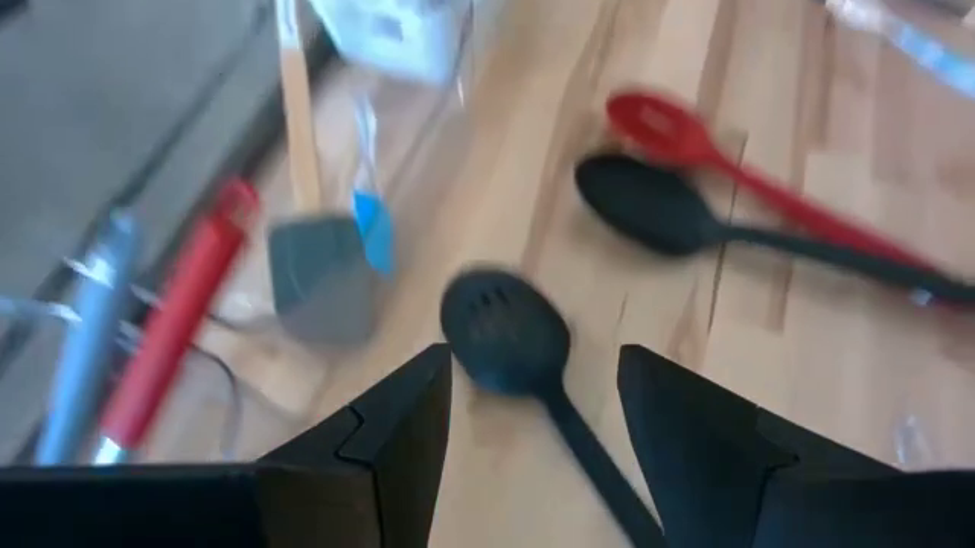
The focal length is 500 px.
If this photo were printed on thin paper and viewed through the back against a light, would the black handle at [628, 509] appear to the right or left of the red handle at [218, 236]?
Left.

If the robot grabbed the black handle at [628, 509] when it meant to grab the red handle at [218, 236], did it err to the left or right?
Right.

